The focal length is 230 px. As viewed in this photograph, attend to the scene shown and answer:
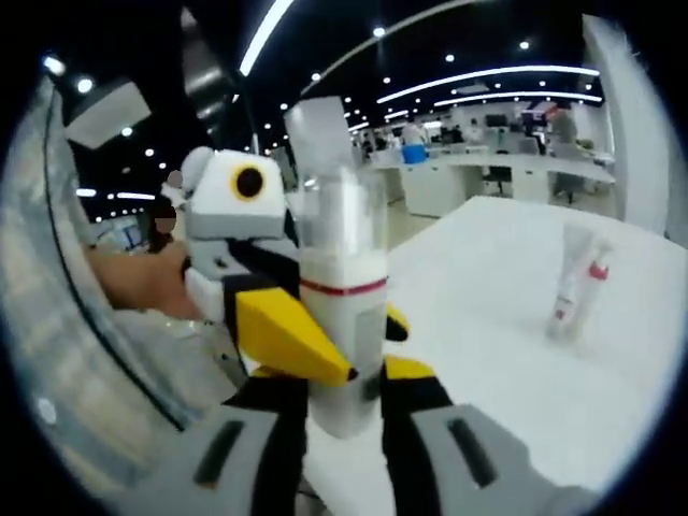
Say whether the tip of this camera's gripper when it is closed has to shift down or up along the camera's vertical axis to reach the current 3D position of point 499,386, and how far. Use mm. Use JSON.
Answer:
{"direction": "down", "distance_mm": 125}

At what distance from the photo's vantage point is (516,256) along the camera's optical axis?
18.01 inches

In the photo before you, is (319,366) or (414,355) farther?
(414,355)

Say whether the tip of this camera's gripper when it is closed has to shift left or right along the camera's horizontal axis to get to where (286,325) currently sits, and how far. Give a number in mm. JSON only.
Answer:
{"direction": "left", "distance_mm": 33}

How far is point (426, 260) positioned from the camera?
57.4cm

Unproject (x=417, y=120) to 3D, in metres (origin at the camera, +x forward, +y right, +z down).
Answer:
(5.085, 1.991, -3.688)

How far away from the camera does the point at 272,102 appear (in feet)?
12.003

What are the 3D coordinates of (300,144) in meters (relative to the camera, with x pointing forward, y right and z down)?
(4.356, -0.944, -2.408)

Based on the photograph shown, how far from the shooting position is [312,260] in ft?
0.268

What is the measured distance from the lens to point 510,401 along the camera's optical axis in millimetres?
189

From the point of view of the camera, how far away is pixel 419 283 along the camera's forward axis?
0.494 metres

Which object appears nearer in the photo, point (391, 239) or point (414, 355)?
point (414, 355)

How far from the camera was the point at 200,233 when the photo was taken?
0.121 m

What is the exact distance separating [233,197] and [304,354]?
107 mm

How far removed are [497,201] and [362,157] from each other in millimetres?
3201

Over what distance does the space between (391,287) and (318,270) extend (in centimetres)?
45.3

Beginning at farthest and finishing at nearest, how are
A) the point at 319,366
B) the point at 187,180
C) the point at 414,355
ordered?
1. the point at 414,355
2. the point at 187,180
3. the point at 319,366

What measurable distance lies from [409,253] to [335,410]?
584 mm

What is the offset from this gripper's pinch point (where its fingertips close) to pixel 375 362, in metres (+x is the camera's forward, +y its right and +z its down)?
(-0.037, 0.002, -0.009)

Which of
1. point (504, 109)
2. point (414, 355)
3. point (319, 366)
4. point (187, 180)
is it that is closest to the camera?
point (319, 366)

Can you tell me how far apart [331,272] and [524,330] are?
1.268 feet

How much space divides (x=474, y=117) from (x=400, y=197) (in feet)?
10.893

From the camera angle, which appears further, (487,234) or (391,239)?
(391,239)

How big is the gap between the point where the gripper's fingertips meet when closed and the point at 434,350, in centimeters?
25.3

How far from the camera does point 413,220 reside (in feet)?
9.415

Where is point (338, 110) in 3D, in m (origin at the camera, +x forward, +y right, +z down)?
(4.148, -0.136, -3.181)

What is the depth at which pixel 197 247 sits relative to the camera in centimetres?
11.3
